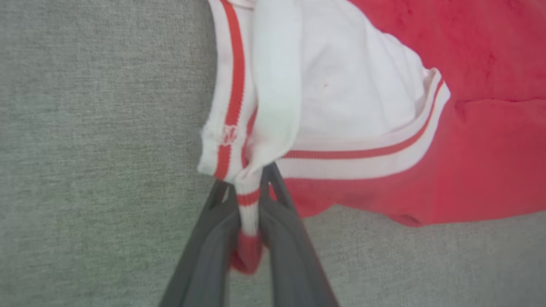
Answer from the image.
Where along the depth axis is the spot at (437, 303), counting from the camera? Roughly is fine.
Approximately 7 inches.
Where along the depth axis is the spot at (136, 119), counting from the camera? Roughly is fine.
Approximately 5 inches.
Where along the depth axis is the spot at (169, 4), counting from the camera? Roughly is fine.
Approximately 5 inches.
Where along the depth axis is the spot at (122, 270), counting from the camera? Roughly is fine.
Approximately 5 inches.
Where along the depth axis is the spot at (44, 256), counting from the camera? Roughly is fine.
Approximately 4 inches.
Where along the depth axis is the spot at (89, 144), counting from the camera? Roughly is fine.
Approximately 5 inches.
